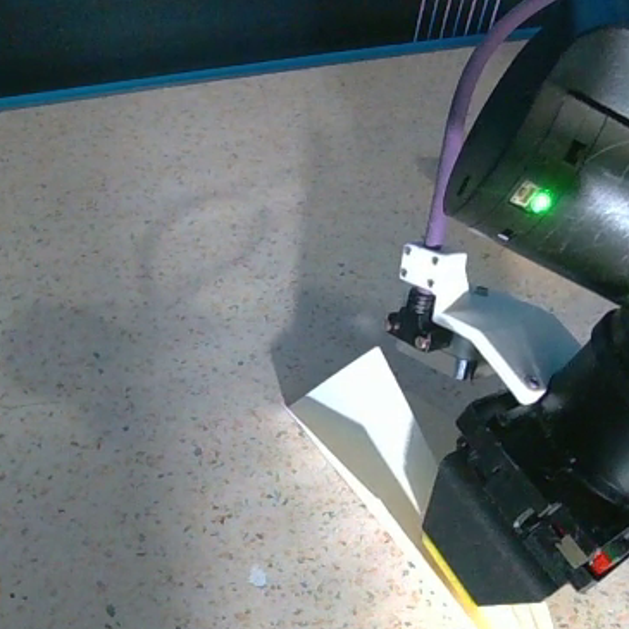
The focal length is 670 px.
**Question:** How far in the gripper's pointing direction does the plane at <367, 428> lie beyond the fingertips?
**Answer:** Ignoring sideways offset, the plane at <367, 428> is ahead of the fingertips along the gripper's axis by 226 mm.

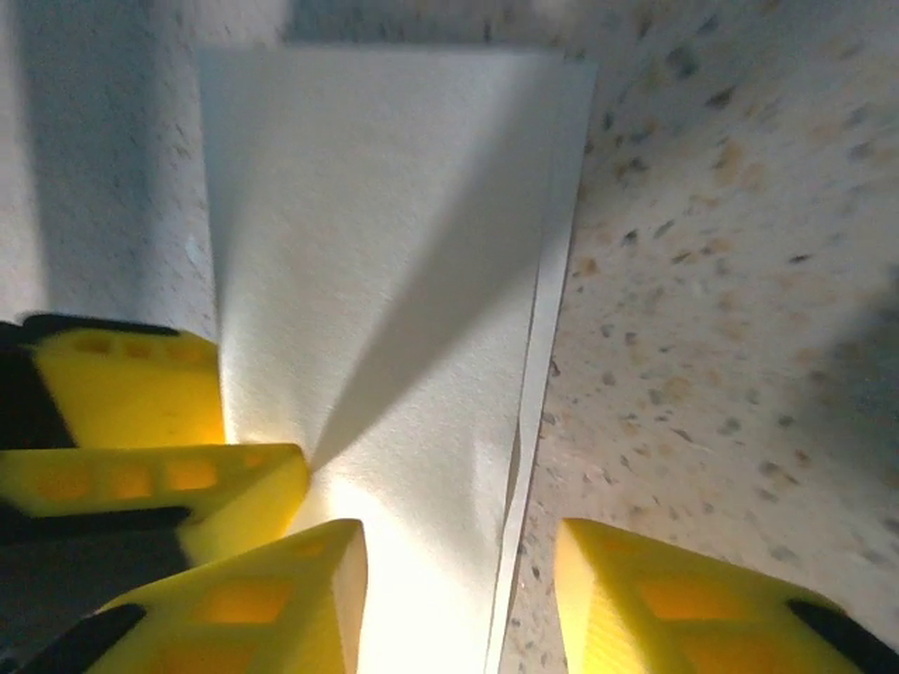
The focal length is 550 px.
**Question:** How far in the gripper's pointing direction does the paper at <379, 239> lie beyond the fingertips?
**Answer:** Ignoring sideways offset, the paper is ahead of the fingertips along the gripper's axis by 48 mm.

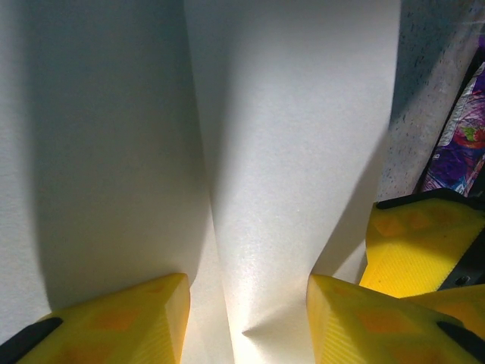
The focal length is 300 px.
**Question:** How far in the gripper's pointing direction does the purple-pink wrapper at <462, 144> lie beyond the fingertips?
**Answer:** Ignoring sideways offset, the purple-pink wrapper at <462, 144> is ahead of the fingertips along the gripper's axis by 165 mm.

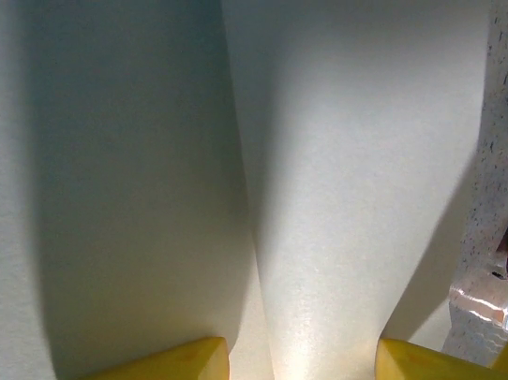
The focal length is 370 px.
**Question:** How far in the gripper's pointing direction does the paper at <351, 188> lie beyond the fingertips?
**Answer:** Ignoring sideways offset, the paper at <351, 188> is ahead of the fingertips along the gripper's axis by 18 mm.

